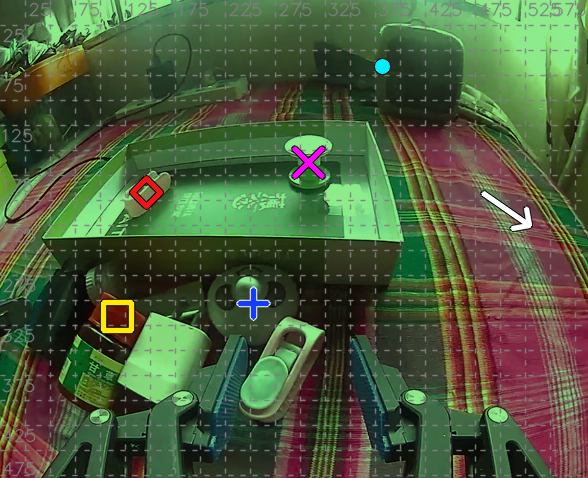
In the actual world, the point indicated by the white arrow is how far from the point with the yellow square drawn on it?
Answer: 299 mm
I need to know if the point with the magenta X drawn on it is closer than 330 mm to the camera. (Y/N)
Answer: Y
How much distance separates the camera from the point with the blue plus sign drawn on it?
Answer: 130 mm
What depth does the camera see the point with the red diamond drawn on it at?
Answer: 213 mm
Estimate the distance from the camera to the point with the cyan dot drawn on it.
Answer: 309 mm
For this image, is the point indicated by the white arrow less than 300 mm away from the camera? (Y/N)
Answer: Y
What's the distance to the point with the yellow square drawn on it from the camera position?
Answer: 112 mm
